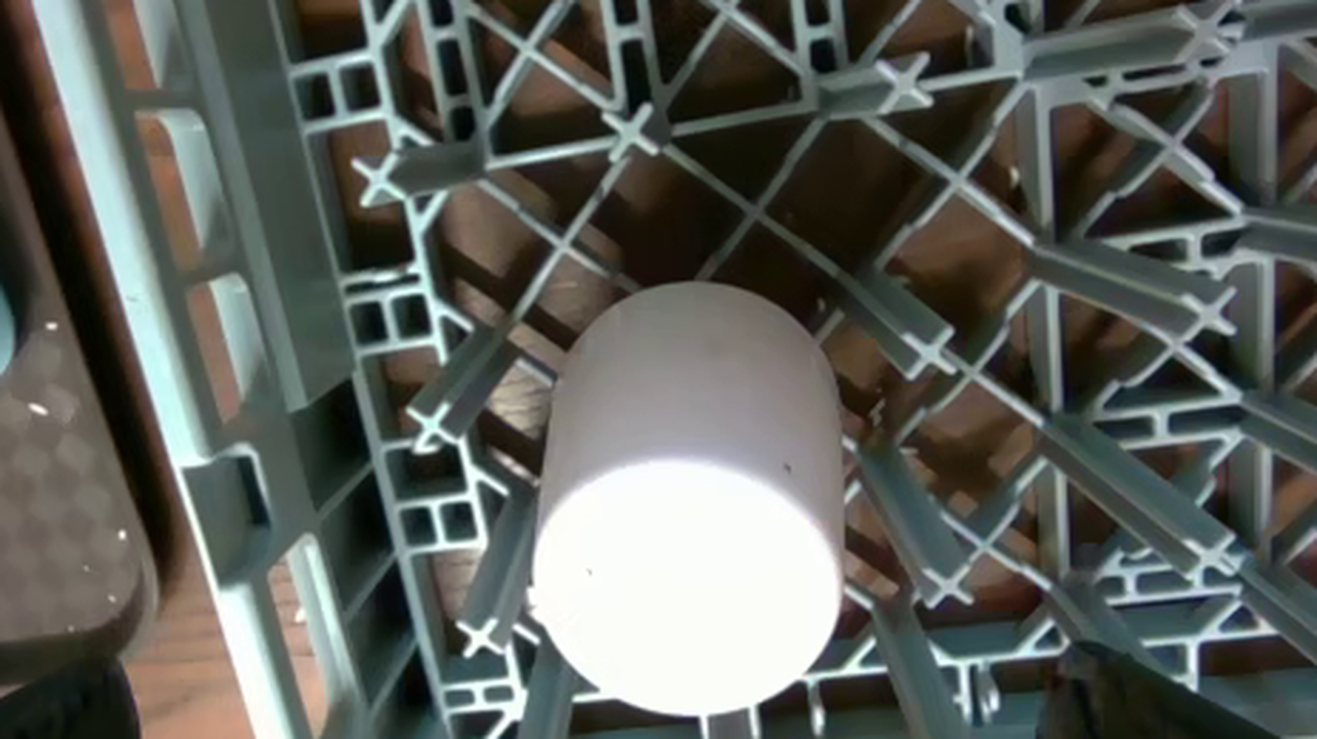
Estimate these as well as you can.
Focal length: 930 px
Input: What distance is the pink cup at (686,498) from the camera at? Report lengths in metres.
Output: Its depth is about 0.163 metres.
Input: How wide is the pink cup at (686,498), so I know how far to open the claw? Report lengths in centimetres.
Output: Around 5.7 centimetres across.
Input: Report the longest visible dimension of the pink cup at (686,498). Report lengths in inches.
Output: About 3.7 inches.
